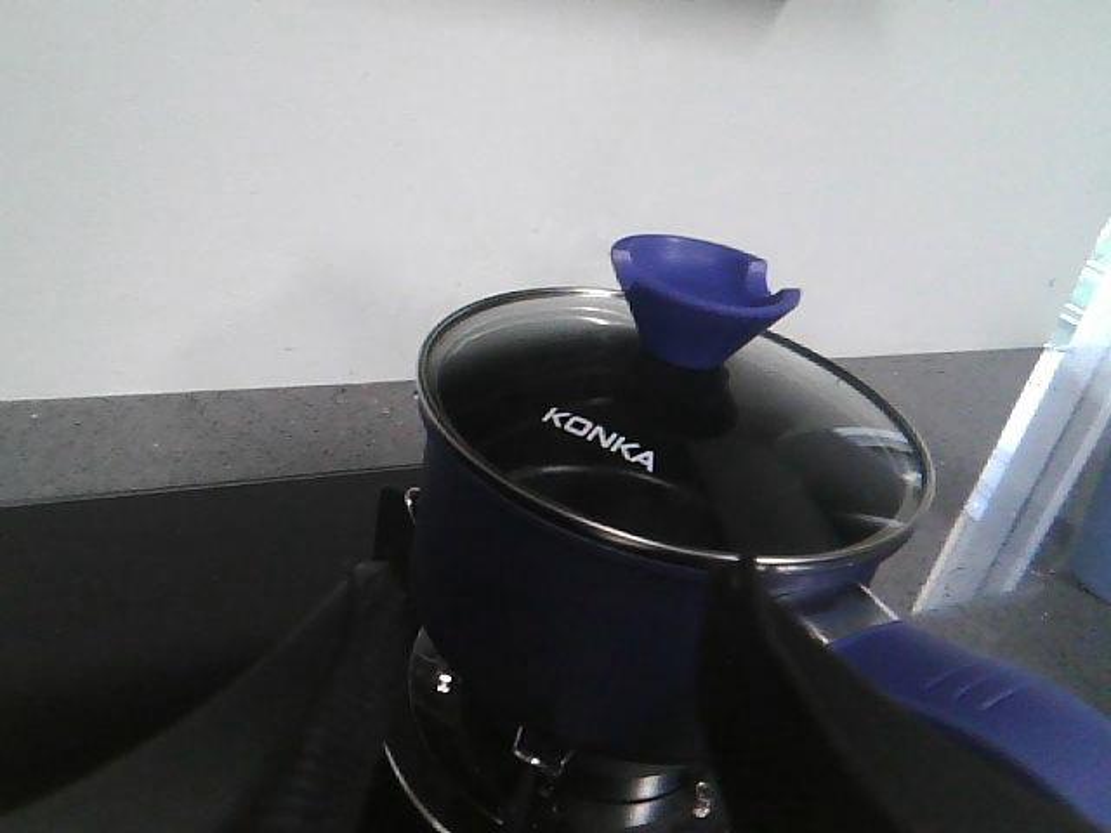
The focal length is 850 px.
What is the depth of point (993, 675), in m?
0.196
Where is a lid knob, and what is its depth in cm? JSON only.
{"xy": [723, 313], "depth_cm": 23.7}
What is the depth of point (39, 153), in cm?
41.2
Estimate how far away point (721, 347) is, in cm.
25.5
